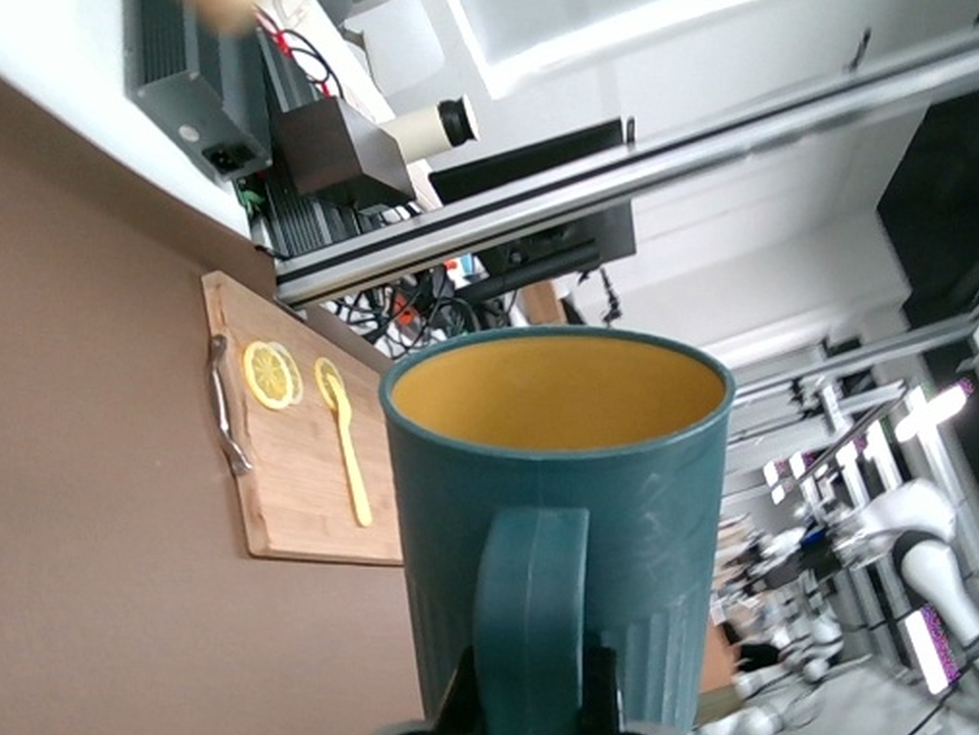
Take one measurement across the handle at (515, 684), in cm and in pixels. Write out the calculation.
Real size ≈ 1.7 cm
Opposite edges: (478, 683), (580, 687)
Apparent size = √((580 − 478)² + (687 − 683)²) = 102 px
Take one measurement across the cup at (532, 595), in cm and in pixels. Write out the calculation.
Real size ≈ 6.8 cm
Opposite edges: (410, 612), (711, 571)
Apparent size = √((711 − 410)² + (612 − 571)²) = 304 px
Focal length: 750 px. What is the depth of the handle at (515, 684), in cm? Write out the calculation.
Depth = focal length × real size / apparent size = 750 × 1.7 / 102 = 12.5 cm
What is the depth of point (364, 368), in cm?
88.3
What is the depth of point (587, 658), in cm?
15.2
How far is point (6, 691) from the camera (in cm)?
33.5
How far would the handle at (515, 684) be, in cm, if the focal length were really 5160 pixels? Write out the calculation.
Depth = focal length × real size / apparent size = 5160 × 1.7 / 102 = 86.0 cm
